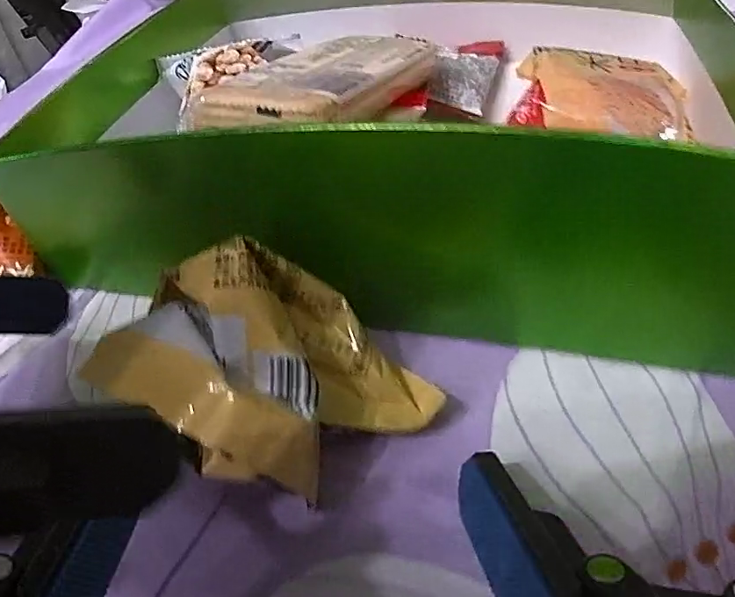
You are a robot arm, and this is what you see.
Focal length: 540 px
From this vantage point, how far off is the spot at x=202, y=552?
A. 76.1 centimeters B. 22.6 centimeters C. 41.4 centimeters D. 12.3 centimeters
D. 12.3 centimeters
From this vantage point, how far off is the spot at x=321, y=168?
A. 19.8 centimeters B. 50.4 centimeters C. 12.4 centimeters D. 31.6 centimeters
C. 12.4 centimeters
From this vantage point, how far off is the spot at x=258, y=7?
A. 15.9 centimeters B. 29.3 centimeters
B. 29.3 centimeters
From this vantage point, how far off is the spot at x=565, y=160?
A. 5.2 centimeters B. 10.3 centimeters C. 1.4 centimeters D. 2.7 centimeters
B. 10.3 centimeters
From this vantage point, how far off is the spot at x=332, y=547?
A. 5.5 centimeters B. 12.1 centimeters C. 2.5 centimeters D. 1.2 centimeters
B. 12.1 centimeters
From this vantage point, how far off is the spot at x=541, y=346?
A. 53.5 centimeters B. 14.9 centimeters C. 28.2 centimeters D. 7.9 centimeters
B. 14.9 centimeters
